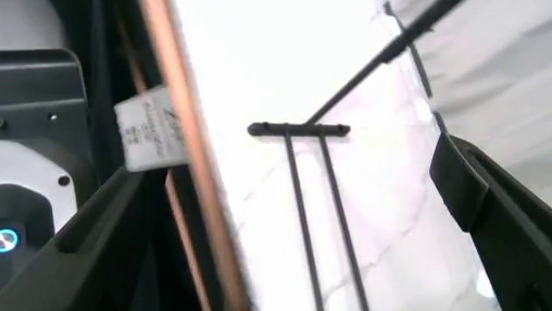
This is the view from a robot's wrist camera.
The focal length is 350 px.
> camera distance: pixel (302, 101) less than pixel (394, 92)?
yes
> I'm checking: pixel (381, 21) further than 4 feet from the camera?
yes
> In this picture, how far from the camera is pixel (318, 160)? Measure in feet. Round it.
4 feet
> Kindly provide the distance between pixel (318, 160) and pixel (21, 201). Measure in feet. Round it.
4 feet
